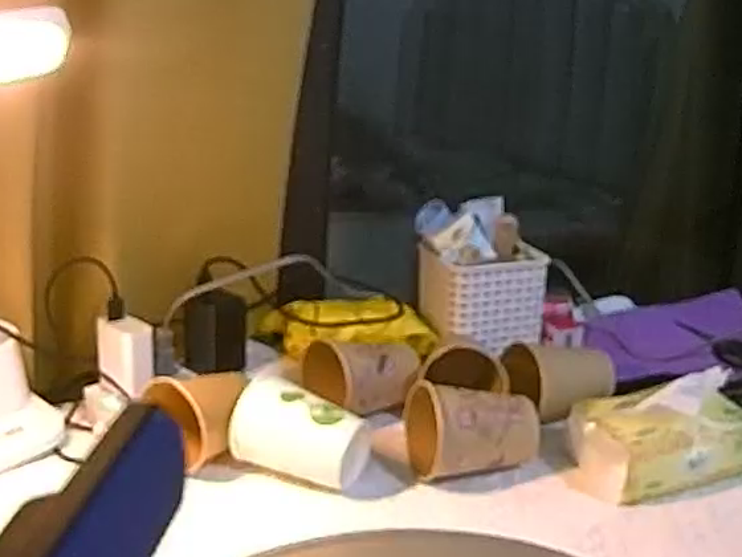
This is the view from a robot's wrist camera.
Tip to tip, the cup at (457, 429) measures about 3.9 inches.
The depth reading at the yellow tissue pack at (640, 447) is 21.2 inches.
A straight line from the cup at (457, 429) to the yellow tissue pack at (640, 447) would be 5.0 inches long.
